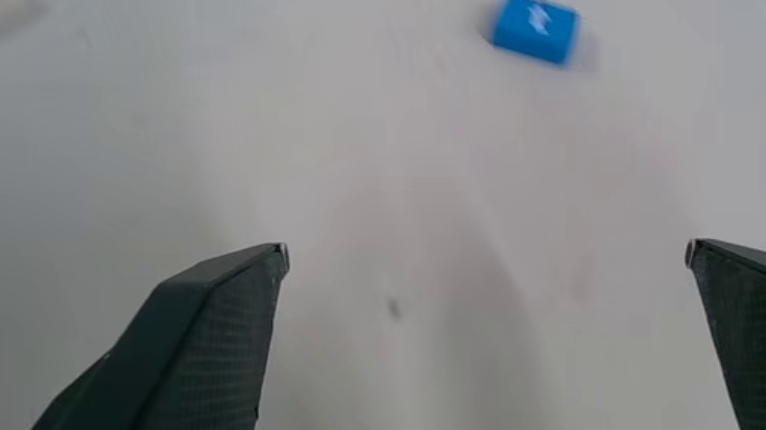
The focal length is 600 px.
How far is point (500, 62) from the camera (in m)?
0.227
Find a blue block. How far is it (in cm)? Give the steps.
Location: (534, 27)
Endpoints: (499, 17), (574, 39)
Apparent size = sqrt((574 - 499)^2 + (39 - 17)^2) = 78 px
Actual size: about 3.0 cm
Depth = focal length * actual size / apparent size = 600 * 3.0 / 78 = 23.1 cm
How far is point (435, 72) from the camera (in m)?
0.216
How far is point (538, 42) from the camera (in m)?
0.226
